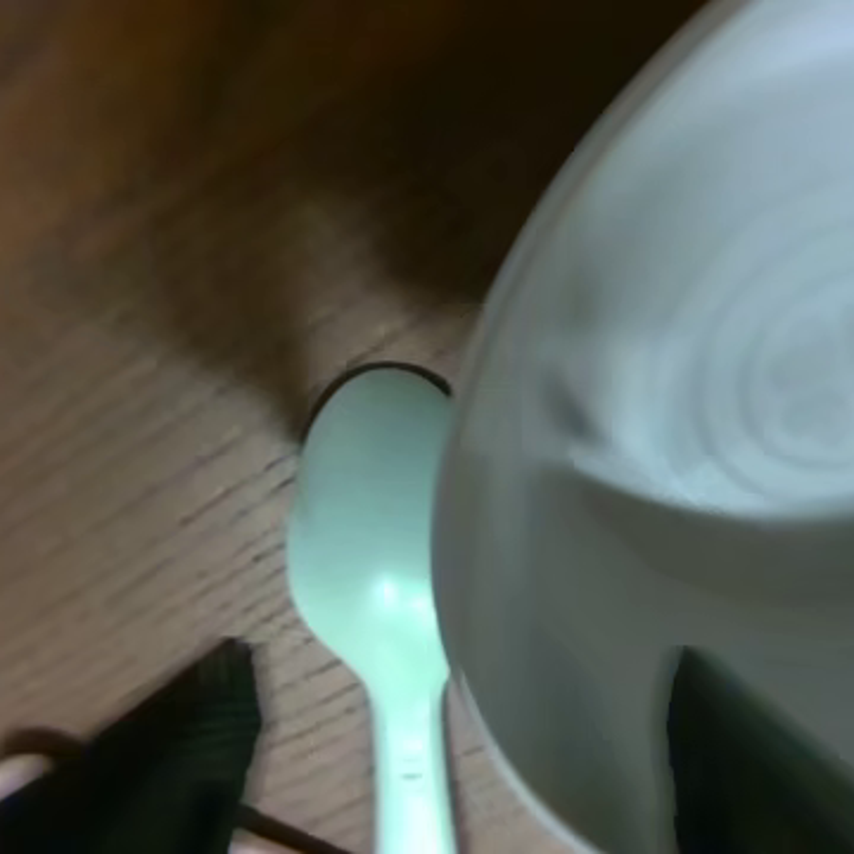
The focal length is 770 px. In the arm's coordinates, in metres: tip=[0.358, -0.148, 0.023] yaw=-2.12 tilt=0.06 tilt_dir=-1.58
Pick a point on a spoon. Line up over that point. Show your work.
Spoon: at (361, 506)
Spot straight below the gripper: (444, 583)
Gap right in the image ~ -0.013 m
Gap up in the image ~ 0.013 m
Image right, in the arm's axes = (cos(yaw), sin(yaw)) = (cos(-2.12), sin(-2.12)) = (-0.522, -0.853)
Image up, in the arm's axes = (-sin(yaw), cos(yaw)) = (0.853, -0.522)
Move = gap right * image right + gap up * image up = -0.013 * (-0.522, -0.853) + 0.013 * (0.853, -0.522) = (0.018, 0.004) m
New position = tip + move = (0.358, -0.148) + (0.018, 0.004) = (0.376, -0.144) m
Length of the move = sqrt(0.018**2 + 0.004**2) = 0.018 m
Lined up already (within 0.02 m)? 0.018 < 0.02, so yes
